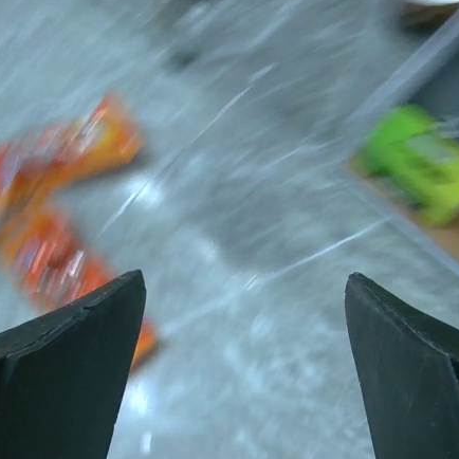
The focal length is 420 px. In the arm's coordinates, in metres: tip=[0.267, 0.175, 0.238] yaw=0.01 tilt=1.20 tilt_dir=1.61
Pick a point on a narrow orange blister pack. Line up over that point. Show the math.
Narrow orange blister pack: pixel (23, 168)
Spot straight below the gripper: (269, 334)
Offset right in the image ≈ -0.238 m
Offset up in the image ≈ 0.152 m
Image right, in the arm's axes = (cos(yaw), sin(yaw)) = (cos(0.01), sin(0.01)) = (1.000, 0.010)
Image up, in the arm's axes = (-sin(yaw), cos(yaw)) = (-0.010, 1.000)
Move = offset right × image right + offset up × image up = -0.238 × (1.000, 0.010) + 0.152 × (-0.010, 1.000) = (-0.240, 0.150) m
Target = tip + move = (0.267, 0.175) + (-0.240, 0.150) = (0.027, 0.325) m
Length of the move = √((-0.240)² + 0.150²) = 0.283 m
Lined up before the move (within 0.02 m)? 0.283 ≥ 0.02, so no
